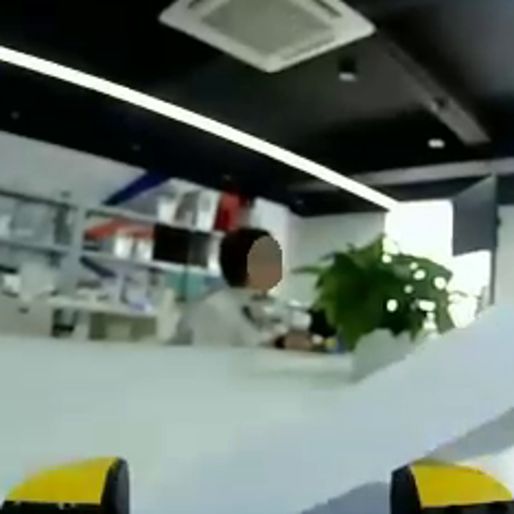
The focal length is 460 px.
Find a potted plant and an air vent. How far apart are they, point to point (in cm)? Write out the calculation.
Potted plant: at (379, 298), depth: about 92.0 cm
Air vent: at (259, 9), depth: about 231.2 cm
Offset in the image plane: about 153.0 cm
Depth offset = 231.2 - 92.0 = 139.2 cm
Straight-line distance = sqrt(offset in the image plane^2 + depth offset^2) = sqrt(153.0^2 + 139.2^2) = 206.8 cm
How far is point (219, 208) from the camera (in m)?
6.13
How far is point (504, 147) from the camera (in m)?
4.50
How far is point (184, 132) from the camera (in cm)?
520.5
